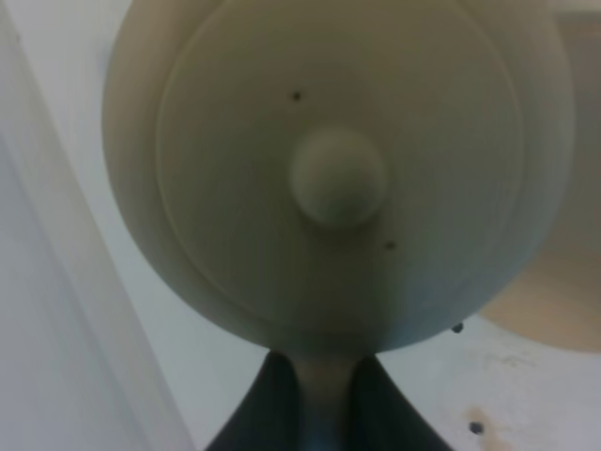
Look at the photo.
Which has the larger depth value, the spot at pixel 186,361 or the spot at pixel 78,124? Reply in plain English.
That would be the spot at pixel 186,361.
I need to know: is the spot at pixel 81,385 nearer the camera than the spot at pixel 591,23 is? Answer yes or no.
No.
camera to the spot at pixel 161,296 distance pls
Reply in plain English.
12.0 inches.
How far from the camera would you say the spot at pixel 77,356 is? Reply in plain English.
Somewhere near 13.2 inches.
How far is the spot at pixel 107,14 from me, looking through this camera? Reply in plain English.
It's 8.9 inches away.
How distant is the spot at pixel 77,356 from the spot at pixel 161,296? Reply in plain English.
The distance is about 2.9 inches.
